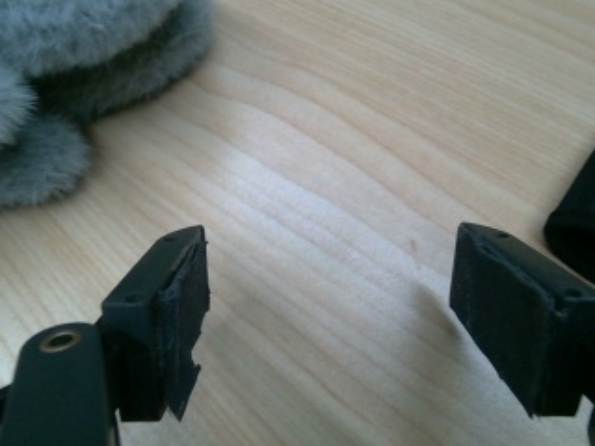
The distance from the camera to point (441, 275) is 12 cm.
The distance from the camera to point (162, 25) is 14 cm.
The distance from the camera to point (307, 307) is 11 cm.
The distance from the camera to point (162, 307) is 7 cm.
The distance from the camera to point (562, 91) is 15 cm.
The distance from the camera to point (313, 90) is 15 cm.
